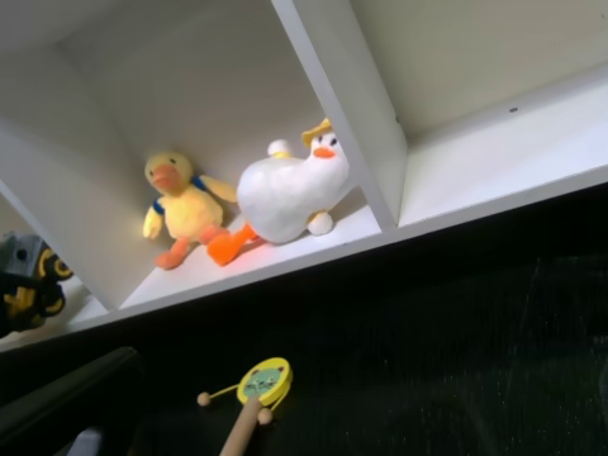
Prompt: ok so point x=207, y=256 and point x=430, y=205, which one is further away from the camera in this shot
Response: point x=207, y=256

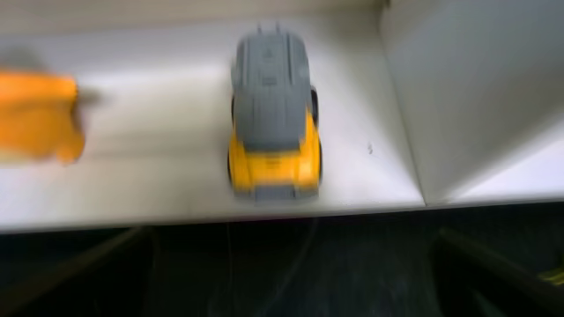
Prompt: ok so point x=27, y=261 and point x=490, y=116, which one is further away from the camera in this shot
Response: point x=27, y=261

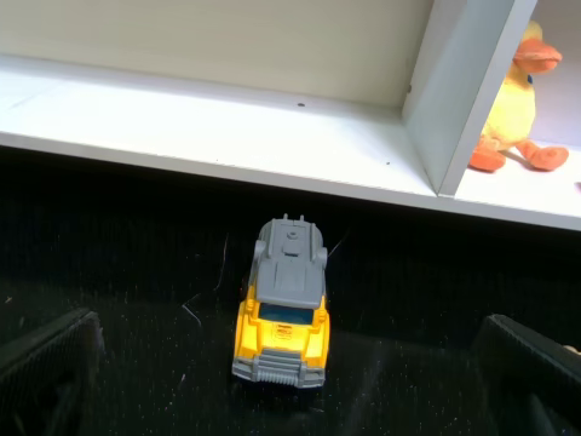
Prompt: ok so point x=297, y=201 and point x=281, y=166, which one is further away from the camera in this shot
Response: point x=297, y=201

